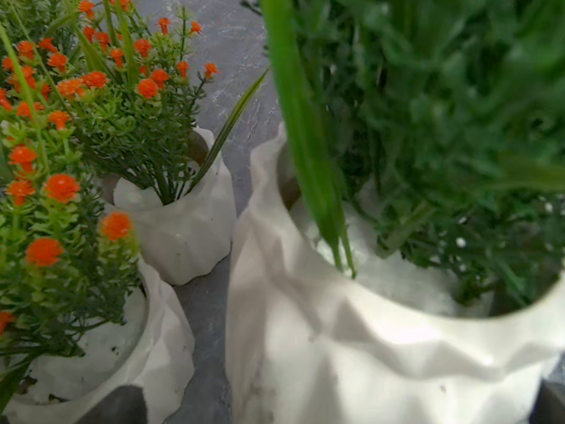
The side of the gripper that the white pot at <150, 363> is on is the left.
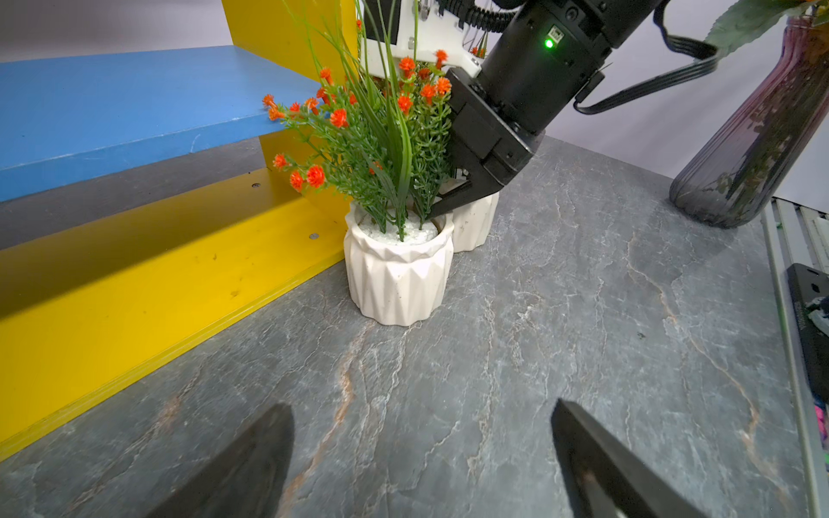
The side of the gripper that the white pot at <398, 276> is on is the left.
